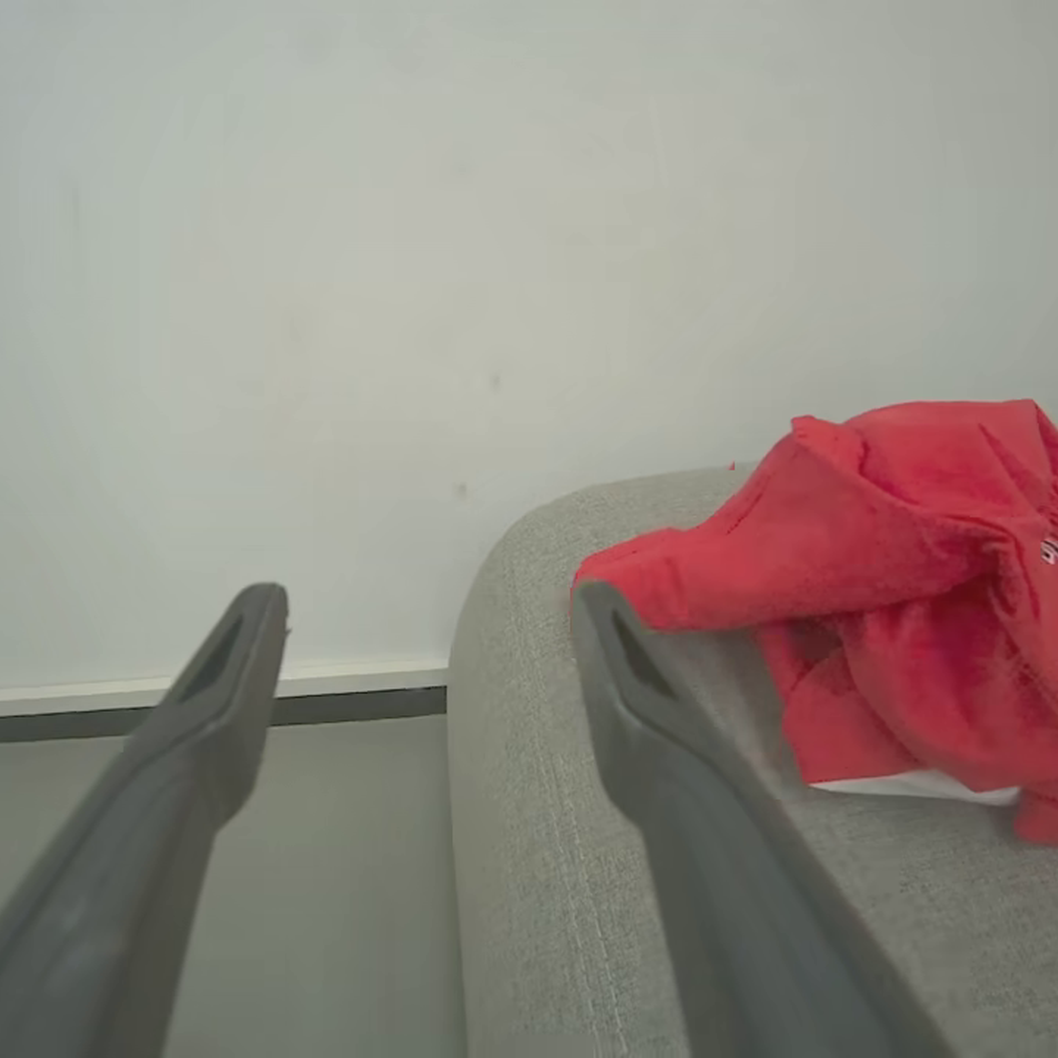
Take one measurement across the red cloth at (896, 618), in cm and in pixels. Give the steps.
True size ≈ 13.9 cm
Endpoints: (779, 444), (1047, 843)
Size in pixels = √((1047 − 779)² + (843 − 444)²) = 481 px
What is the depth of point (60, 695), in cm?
67.6
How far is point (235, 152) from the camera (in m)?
0.423
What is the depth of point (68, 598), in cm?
61.4
